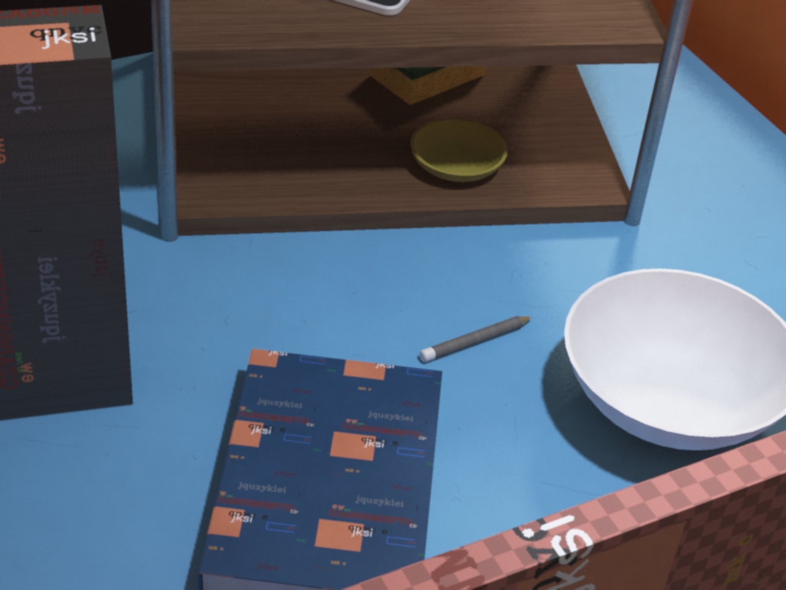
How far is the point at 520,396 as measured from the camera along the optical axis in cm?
104.9

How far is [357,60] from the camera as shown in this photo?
1068mm

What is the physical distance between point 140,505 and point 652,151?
49.3 centimetres

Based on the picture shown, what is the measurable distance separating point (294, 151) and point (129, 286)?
0.655ft

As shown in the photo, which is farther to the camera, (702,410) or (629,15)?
(629,15)

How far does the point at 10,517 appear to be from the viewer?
933 millimetres

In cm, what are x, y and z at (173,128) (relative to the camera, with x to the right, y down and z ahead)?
(-16.3, -12.3, 108.0)

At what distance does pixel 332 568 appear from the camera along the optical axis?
0.893 m

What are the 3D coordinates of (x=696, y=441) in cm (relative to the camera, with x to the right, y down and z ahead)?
(20.1, 9.7, 96.5)

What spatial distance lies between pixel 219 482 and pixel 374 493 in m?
0.100

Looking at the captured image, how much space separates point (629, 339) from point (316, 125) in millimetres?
343

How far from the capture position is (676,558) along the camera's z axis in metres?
0.632

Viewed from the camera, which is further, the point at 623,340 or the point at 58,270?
the point at 623,340

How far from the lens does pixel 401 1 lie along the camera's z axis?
110.0cm

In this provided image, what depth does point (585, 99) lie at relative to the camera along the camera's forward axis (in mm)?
1311

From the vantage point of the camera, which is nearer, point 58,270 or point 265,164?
point 58,270

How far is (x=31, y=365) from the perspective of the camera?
967 millimetres

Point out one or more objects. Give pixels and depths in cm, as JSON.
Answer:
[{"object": "pen", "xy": [473, 338], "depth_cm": 107.9}]
